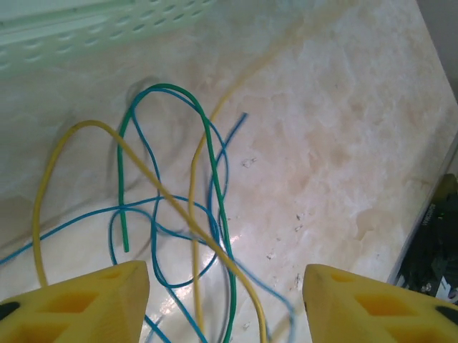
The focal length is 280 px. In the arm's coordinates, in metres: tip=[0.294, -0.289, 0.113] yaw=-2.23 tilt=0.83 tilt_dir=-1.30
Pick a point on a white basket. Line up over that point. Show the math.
White basket: at (44, 32)
Where the gripper would land: (139, 251)
Offset right in the picture ≈ -0.061 m
Offset up in the picture ≈ 0.095 m
Picture right, in the arm's axes = (cos(yaw), sin(yaw)) = (cos(-2.23), sin(-2.23)) = (-0.612, -0.790)
Picture up, in the arm's axes = (-sin(yaw), cos(yaw)) = (0.790, -0.612)
Move = offset right × picture right + offset up × picture up = -0.061 × (-0.612, -0.790) + 0.095 × (0.790, -0.612) = (0.112, -0.010) m
New position = tip + move = (0.294, -0.289) + (0.112, -0.010) = (0.406, -0.299) m
Distance to move = √(0.112² + (-0.010)²) = 0.112 m
Already lined up (within 0.02 m)? 0.112 ≥ 0.02, so no
